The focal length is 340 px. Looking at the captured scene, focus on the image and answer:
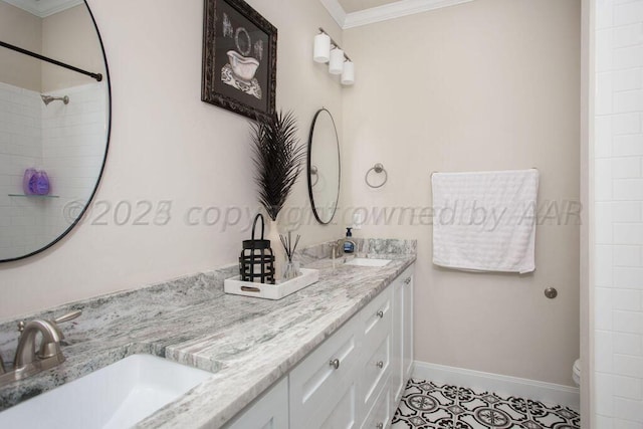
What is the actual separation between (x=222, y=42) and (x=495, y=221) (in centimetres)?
186

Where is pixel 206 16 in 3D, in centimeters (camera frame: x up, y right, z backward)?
(75, -44, -127)

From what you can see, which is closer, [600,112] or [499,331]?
[600,112]

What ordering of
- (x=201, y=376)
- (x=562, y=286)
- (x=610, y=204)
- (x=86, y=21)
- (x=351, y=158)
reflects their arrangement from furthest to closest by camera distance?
(x=351, y=158) > (x=562, y=286) > (x=610, y=204) > (x=86, y=21) > (x=201, y=376)

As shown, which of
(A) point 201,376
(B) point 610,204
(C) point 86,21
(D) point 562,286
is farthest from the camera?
(D) point 562,286

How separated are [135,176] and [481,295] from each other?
213cm

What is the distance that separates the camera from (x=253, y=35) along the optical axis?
5.03ft

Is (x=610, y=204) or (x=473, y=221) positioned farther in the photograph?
(x=473, y=221)

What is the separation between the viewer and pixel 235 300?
4.04 feet

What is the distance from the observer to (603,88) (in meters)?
1.31

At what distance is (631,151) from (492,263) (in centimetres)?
105

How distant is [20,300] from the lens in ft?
2.55

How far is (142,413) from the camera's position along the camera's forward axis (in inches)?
30.2

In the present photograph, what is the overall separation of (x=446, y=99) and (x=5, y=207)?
7.68 feet

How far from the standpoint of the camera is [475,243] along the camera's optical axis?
7.21 feet

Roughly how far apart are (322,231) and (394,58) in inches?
54.4

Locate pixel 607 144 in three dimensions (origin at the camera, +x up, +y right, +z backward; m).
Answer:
(0.27, 1.10, -1.30)

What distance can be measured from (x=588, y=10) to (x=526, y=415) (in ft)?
6.92

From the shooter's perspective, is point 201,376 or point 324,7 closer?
point 201,376

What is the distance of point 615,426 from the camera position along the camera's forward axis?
4.24ft

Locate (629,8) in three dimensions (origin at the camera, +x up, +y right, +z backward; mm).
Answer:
(781, 1168, -1273)

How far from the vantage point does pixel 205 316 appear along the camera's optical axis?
1.05 m

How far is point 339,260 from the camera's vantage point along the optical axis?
2230 mm
